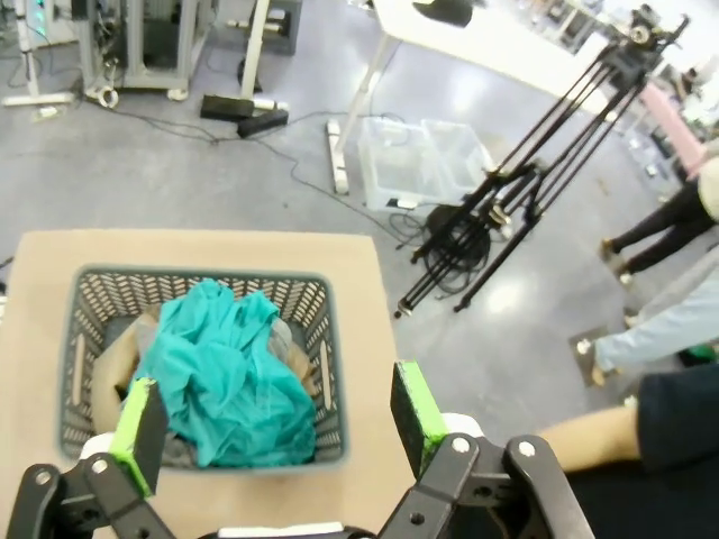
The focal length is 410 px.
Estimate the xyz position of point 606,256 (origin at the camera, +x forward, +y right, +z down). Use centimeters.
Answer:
(233.8, 162.1, -13.4)

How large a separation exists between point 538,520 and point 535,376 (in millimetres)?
1841

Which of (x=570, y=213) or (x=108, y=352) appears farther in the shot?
(x=570, y=213)

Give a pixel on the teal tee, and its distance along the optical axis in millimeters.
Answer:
(226,376), 301 millimeters

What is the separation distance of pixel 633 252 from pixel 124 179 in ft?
10.360

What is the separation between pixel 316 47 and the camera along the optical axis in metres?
2.510

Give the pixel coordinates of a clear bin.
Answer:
(433, 163)

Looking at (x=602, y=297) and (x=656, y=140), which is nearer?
(x=602, y=297)

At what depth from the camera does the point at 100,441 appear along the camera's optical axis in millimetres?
91

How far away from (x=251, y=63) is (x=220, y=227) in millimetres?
789

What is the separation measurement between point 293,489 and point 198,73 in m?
2.286

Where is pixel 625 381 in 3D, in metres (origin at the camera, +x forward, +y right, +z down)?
(1.862, 1.466, 0.574)

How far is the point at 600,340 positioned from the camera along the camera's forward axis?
1.726 meters

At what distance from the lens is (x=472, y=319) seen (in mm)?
1746

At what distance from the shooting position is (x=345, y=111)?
86.84 inches

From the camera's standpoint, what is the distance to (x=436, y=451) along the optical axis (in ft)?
0.287

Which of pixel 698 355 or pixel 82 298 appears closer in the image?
pixel 82 298

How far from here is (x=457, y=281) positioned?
71.93 inches

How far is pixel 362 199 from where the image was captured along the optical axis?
1.900m
